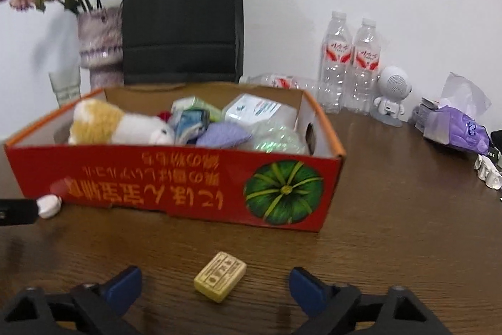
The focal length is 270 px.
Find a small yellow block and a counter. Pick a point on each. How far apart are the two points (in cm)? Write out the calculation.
Small yellow block: pixel (221, 276), depth ≈ 17.1 cm
Counter: pixel (377, 235), depth ≈ 21.5 cm
Difference across the image ≈ 14.8 cm
Depth difference = 21.5 - 17.1 = 4.4 cm
Distance = √(difference across the image² + depth difference²) = √(14.8² + 4.4²) = 15.4 cm
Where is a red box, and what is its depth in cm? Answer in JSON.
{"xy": [181, 185], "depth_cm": 20.9}
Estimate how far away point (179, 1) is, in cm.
41.5
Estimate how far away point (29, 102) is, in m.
0.77
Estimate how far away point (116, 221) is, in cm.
23.2
